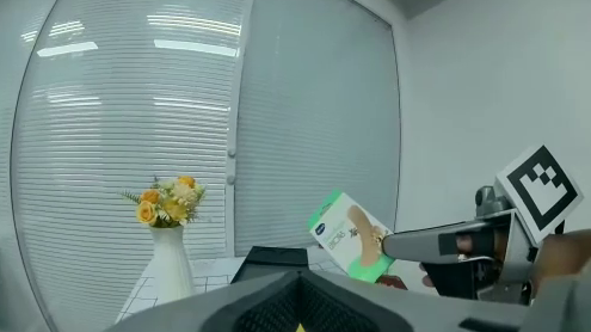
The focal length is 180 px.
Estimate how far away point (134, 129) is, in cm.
53.6
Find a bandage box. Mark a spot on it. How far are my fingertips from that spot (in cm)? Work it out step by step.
Where the fingertips would meet: at (307, 266), depth ≈ 11.0 cm
Bandage box: at (343, 226), depth ≈ 21.3 cm
Ahead = object depth - fingertip depth = 21.3 - 11.0 = 10.3 cm
Right of the fingertips ≈ 5.1 cm
Down from the fingertips ≈ -0.1 cm
Distance = √(ahead² + right² + down²) = √(10.3² + 5.1² + (-0.1)²) = 11.5 cm
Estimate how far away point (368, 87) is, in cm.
99.3
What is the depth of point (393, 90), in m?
1.098
